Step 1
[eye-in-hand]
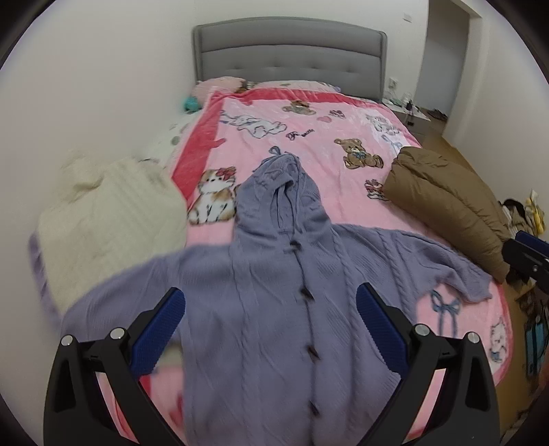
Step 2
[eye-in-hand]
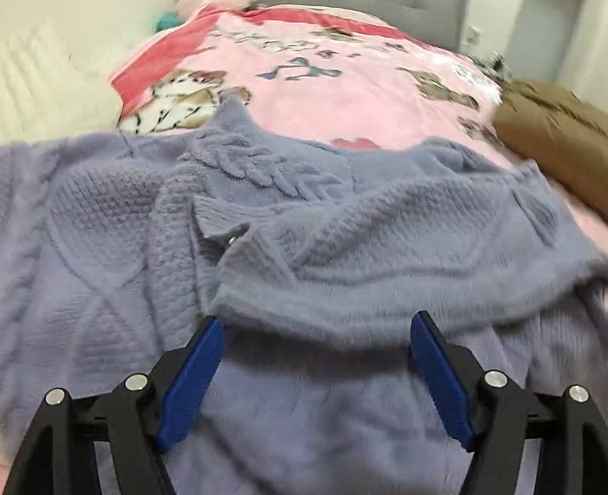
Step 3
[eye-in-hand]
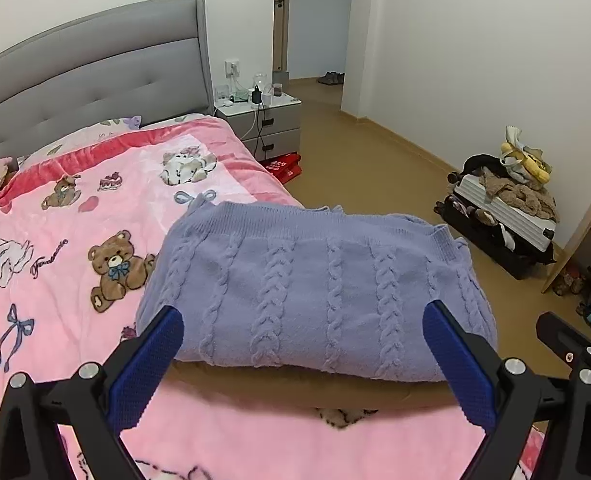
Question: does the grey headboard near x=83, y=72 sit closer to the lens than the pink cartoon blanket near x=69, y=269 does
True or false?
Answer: False.

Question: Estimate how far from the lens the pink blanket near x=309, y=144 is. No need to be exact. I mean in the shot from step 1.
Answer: 32 in.

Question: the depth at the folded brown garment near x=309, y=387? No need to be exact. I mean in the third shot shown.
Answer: 15 in.

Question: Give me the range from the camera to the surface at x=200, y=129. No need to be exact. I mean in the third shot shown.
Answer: 47 in.

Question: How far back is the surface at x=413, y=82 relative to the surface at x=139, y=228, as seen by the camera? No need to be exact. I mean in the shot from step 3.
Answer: 49 in.

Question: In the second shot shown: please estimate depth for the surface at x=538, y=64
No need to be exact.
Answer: 78 in.

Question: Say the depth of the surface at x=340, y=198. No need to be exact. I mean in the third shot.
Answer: 67 in.

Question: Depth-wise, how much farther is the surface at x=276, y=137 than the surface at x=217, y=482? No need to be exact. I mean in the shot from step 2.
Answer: 6 in.

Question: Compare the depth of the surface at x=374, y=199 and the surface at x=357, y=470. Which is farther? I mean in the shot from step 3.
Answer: The surface at x=374, y=199.

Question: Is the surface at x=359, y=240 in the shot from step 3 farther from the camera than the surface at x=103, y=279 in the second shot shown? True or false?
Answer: True.

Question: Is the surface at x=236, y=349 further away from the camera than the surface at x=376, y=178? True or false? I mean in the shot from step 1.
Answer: False.

